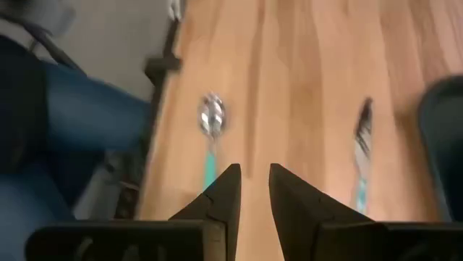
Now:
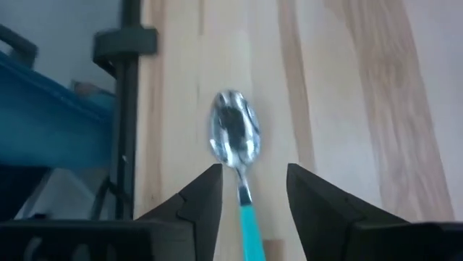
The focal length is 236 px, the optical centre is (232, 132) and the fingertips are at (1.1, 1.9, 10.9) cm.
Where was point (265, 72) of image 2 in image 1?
[236, 86]
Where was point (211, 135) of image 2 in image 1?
[200, 112]
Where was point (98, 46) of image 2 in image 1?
[148, 65]
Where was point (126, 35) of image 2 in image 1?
[164, 60]
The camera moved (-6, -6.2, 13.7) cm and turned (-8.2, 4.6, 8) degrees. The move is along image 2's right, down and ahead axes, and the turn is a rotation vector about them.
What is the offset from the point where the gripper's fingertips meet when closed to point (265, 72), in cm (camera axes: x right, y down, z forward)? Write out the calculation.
Same point in image 1: (236, 86)
Lens distortion: small
Corrected for the turn = (236, 86) rotated by (8.2, -4.6, -8) degrees = (208, 51)
Parallax in x = 208 - 265 = -57 px
Pixels from centre = 208 - 232 = -24 px
Depth = (focal length * move right - pixels from centre * move ahead) / parallax = (236 * (-6) - (-24) * 13.7) / (-57) = (-1416 - (-328.8)) / (-57) = -1087.2 / (-57) = 19.1 cm
Right of the camera = (x - centre x) * depth / focal length = (265 - 232) * 19.1 / 236 = 2.7 cm
Down from the camera = (y - centre y) * depth / focal length = (72 - 132) * 19.1 / 236 = -4.9 cm
From the fingertips = (right, down, depth) - fingertips = (2.7, -4.9, 19.1) - (1.1, 1.9, 10.9) = (1.6, -6.8, 8.2) cm
Would closing now pinch that exact spot? no
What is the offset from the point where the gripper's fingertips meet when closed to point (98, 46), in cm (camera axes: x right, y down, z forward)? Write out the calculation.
Same point in image 1: (148, 65)
Lens distortion: small, but the point shifts too little to triangulate reliably
Depth: about 21.0 cm
Right of the camera: about -12.1 cm
Down from the camera: about -7.7 cm
From the fingertips = (right, down, depth) - fingertips = (-12.1, -7.7, 21.0) - (1.1, 1.9, 10.9) = (-13.2, -9.6, 10.1) cm
Would closing now pinch that exact spot? no
